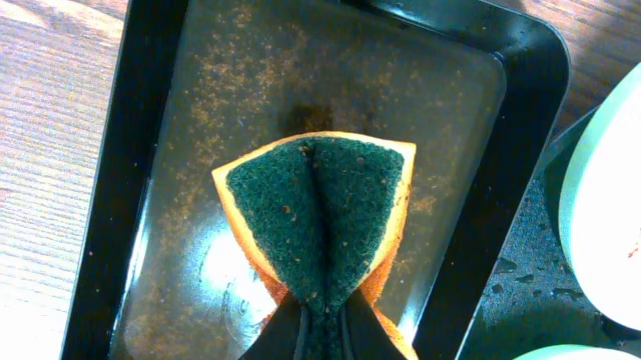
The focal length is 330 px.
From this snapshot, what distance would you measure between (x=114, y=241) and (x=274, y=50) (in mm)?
126

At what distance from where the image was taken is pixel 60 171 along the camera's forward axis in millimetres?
174

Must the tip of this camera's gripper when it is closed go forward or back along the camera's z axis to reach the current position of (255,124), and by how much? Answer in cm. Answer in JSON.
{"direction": "forward", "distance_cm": 7.9}

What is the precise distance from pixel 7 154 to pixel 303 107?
0.160 m

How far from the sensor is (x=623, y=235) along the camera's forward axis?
185mm

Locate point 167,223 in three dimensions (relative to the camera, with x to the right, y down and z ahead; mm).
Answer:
(-86, 24, 179)

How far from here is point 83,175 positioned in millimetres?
175

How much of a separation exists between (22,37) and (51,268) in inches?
4.88

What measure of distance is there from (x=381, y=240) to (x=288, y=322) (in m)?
0.029

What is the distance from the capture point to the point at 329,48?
0.170 m

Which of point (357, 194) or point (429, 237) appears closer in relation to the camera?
point (357, 194)

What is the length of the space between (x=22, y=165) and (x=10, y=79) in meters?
0.044

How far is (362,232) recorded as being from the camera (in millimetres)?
81

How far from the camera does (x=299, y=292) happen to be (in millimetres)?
74

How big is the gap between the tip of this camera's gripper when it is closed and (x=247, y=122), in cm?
10.9

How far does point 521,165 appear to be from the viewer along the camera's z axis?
0.156 metres

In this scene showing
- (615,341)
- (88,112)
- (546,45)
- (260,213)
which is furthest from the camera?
(615,341)

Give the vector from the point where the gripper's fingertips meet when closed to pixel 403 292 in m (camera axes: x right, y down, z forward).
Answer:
(0.049, 0.034, 0.100)

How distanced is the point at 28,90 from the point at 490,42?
9.45 inches

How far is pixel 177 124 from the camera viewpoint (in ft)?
0.561

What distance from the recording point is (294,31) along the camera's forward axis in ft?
0.549

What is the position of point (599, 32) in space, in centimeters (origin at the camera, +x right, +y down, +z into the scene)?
(15.4, -8.3, 18.0)

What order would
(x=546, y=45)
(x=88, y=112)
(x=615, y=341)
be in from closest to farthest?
(x=546, y=45) → (x=88, y=112) → (x=615, y=341)

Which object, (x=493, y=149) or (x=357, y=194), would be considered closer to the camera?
(x=357, y=194)

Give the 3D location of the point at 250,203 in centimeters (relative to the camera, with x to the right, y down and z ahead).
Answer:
(-1.9, 0.6, 8.5)

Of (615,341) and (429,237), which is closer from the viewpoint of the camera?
(429,237)

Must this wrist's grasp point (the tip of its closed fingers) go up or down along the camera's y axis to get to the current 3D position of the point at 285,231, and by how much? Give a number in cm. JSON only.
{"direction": "up", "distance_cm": 2.1}
